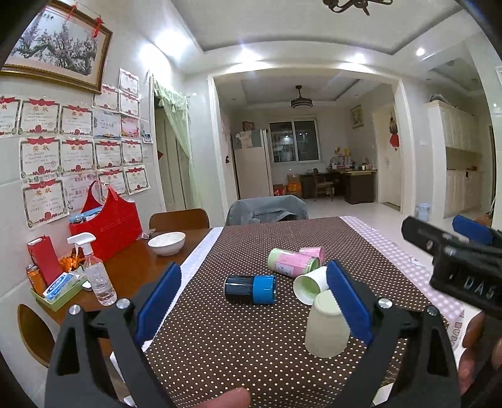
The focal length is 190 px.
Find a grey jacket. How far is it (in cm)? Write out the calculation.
Location: (267, 210)
Edge pixels: (227, 213), (306, 207)
Apparent size = √((306 - 227)² + (213 - 207)²) = 79 px
Actual size ≈ 50.8 cm
Distance from the camera = focal length × actual size / apparent size = 190 × 50.8 / 79 = 122.2 cm
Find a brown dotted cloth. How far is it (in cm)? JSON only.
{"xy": [235, 339], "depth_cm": 30.4}
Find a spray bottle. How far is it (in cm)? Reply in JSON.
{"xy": [96, 270], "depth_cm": 38.6}
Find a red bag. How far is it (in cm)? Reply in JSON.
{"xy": [107, 220], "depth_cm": 72.8}
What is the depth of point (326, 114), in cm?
464.8
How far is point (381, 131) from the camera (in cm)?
322.6
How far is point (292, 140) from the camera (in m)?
4.979
